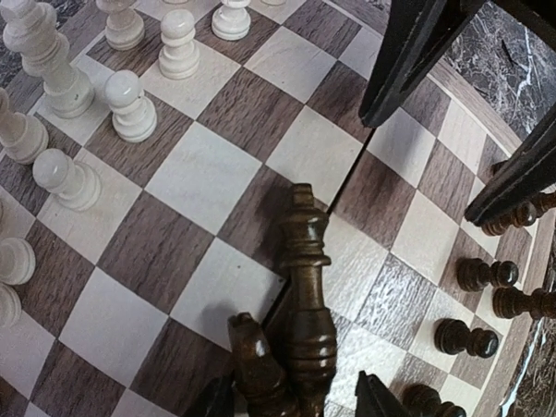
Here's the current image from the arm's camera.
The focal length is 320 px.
Please estimate how far the dark brown pawn at [421, 399] lies ahead of the gripper tips along its pointing axis.
=> 0.3 inches.
how much sideways and how much vertical for the gripper to target the dark brown pawn at [421, 399]
=> 2.0 inches right, then 0.9 inches down.
